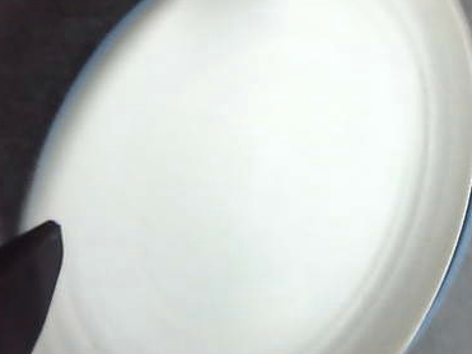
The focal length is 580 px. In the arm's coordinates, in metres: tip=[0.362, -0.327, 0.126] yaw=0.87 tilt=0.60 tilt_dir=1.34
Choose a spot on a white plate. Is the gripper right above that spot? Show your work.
White plate: pixel (256, 169)
Spot straight below the gripper: (146, 159)
Gap right in the image ≈ 0.045 m
Gap up in the image ≈ -0.010 m
Image right, in the arm's axes = (cos(yaw), sin(yaw)) = (cos(0.87), sin(0.87)) = (0.645, 0.764)
Image up, in the arm's axes = (-sin(yaw), cos(yaw)) = (-0.764, 0.645)
Move = gap right × image right + gap up × image up = 0.045 × (0.645, 0.764) + (-0.010) × (-0.764, 0.645) = (0.037, 0.028) m
Goal = tip + move = (0.362, -0.327) + (0.037, 0.028) = (0.399, -0.299) m
Length of the move = √(0.037² + 0.028²) = 0.046 m
Lined up (within 0.02 m)? 0.046 ≥ 0.02, so no
